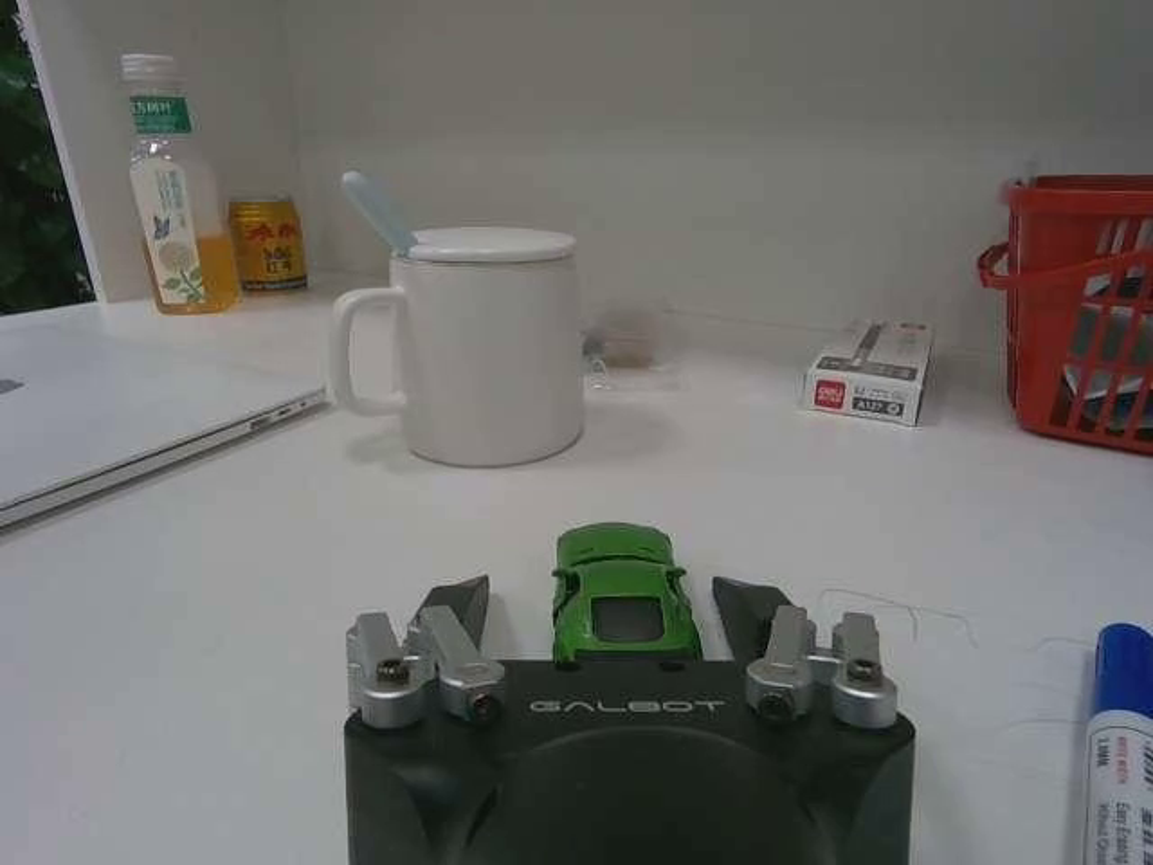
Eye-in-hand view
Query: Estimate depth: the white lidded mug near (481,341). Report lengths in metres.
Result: 0.297
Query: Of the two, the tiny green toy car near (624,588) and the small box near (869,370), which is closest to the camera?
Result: tiny green toy car
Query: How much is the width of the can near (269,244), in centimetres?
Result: 6.0
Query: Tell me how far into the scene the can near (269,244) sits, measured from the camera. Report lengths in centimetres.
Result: 65.8
